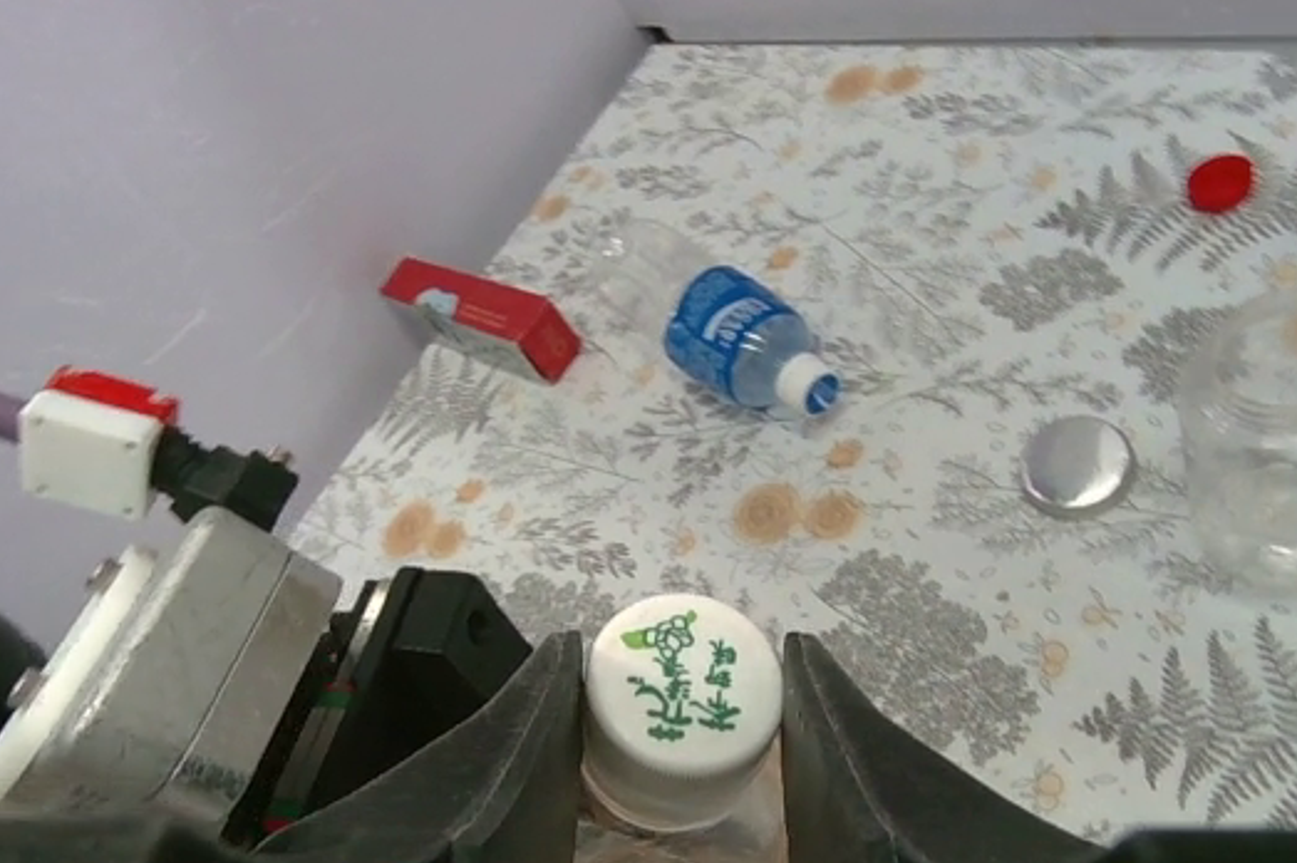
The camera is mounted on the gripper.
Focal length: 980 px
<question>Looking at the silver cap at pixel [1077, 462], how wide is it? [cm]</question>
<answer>5.1</answer>
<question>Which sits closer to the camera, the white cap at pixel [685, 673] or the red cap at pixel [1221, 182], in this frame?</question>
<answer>white cap</answer>
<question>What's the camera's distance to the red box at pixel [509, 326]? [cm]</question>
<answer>66.9</answer>
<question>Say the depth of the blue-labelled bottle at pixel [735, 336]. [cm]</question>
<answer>54.5</answer>
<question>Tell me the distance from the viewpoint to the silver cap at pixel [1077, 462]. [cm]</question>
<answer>47.1</answer>
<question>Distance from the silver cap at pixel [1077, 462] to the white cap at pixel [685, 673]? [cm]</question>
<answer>39.6</answer>
